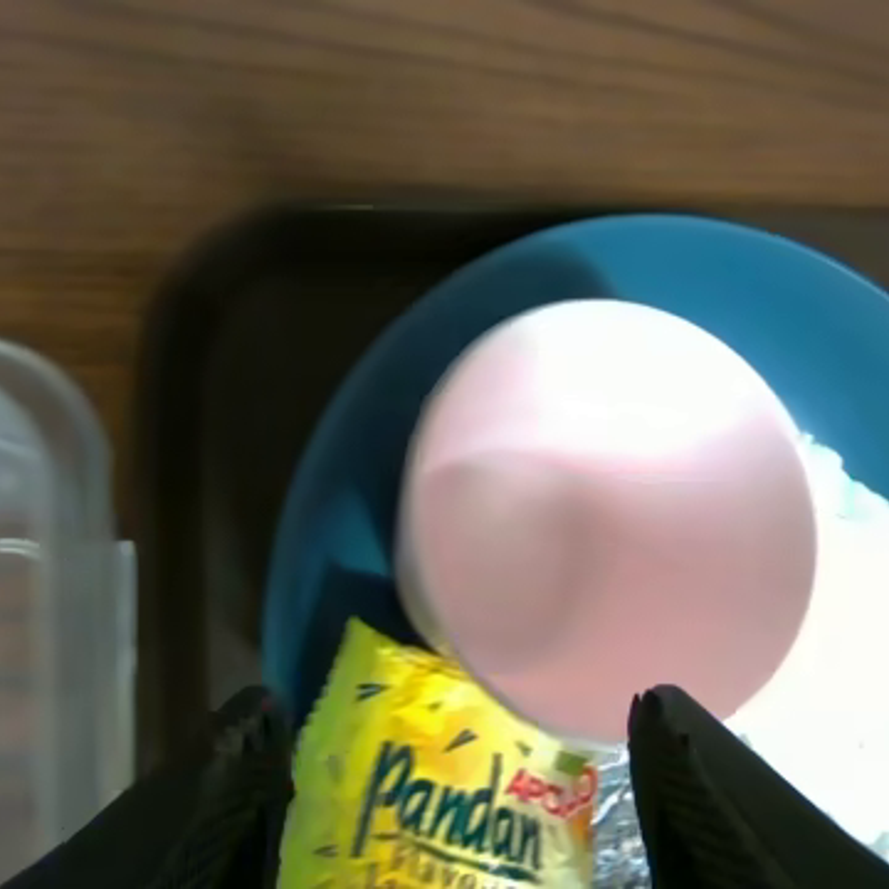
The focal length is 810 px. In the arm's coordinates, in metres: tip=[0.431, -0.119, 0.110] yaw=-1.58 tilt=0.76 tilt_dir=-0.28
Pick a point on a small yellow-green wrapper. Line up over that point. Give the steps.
Small yellow-green wrapper: at (421, 803)
Spot straight below the gripper: (370, 702)
Offset right in the picture ≈ 0.010 m
Offset up in the picture ≈ -0.020 m
Picture right, in the arm's axes = (cos(yaw), sin(yaw)) = (cos(-1.58), sin(-1.58)) = (-0.009, -1.000)
Picture up, in the arm's axes = (-sin(yaw), cos(yaw)) = (1.000, -0.009)
Move = offset right × picture right + offset up × picture up = 0.010 × (-0.009, -1.000) + (-0.020) × (1.000, -0.009) = (-0.020, -0.010) m
New position = tip + move = (0.431, -0.119) + (-0.020, -0.010) = (0.411, -0.129) m
Distance to move = √((-0.020)² + (-0.010)²) = 0.022 m
Lined up before moving (within 0.02 m)? 0.022 ≥ 0.02, so no
